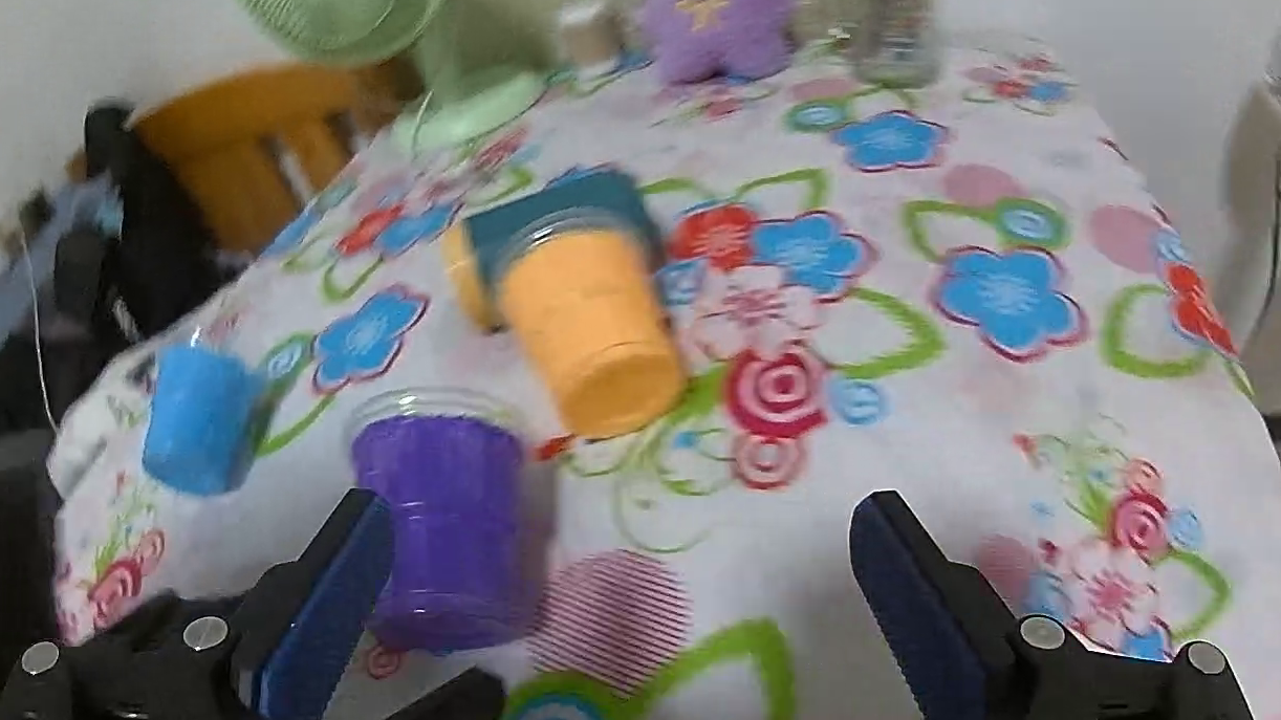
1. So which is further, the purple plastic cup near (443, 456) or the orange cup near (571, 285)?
the orange cup
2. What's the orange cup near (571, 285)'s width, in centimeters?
approx. 6.0 cm
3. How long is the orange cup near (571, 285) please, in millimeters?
approx. 99 mm
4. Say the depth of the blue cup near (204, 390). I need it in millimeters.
approx. 308 mm
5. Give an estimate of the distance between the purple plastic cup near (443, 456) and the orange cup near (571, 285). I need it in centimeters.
approx. 9.1 cm
